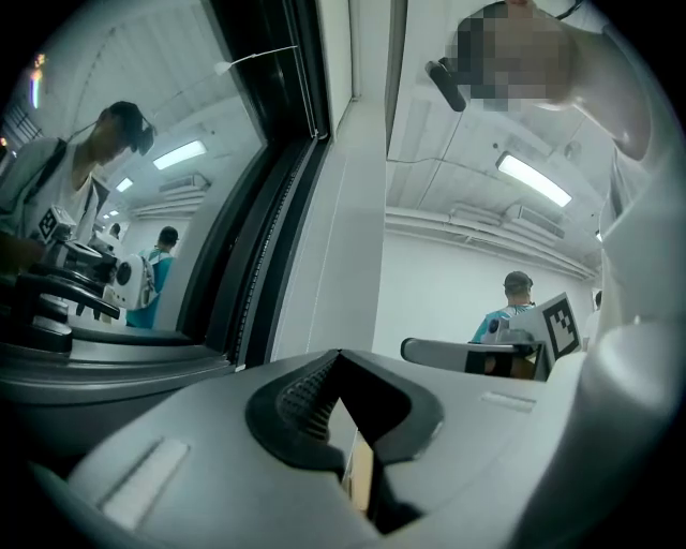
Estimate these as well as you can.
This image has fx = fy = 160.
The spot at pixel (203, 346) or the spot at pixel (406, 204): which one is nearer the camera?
The spot at pixel (203, 346).

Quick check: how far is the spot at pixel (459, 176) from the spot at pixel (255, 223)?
84.8 inches.

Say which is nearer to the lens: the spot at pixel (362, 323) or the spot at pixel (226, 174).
The spot at pixel (362, 323).

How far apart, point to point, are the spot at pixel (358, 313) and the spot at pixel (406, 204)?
88.3 inches.

